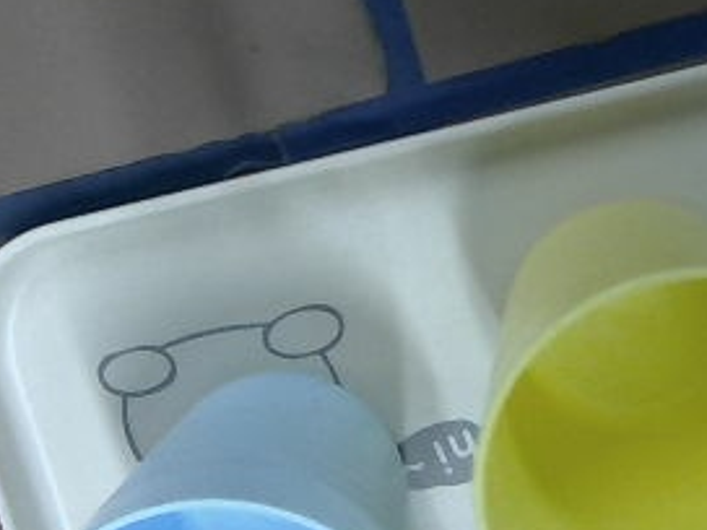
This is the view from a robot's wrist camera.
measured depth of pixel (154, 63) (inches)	10.7
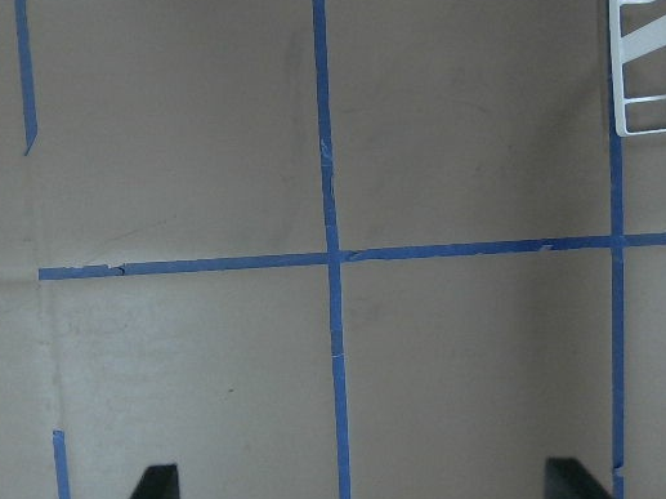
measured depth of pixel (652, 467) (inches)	20.7
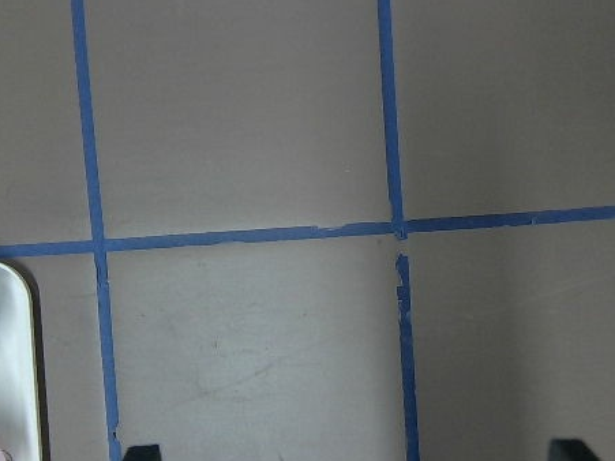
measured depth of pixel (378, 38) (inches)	19.2
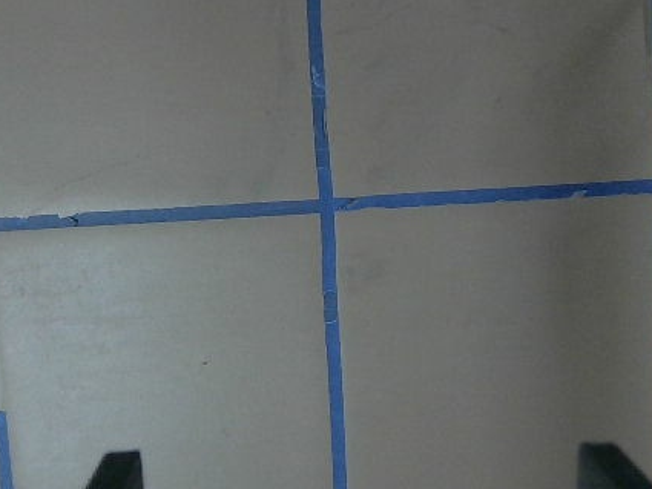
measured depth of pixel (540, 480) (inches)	21.2
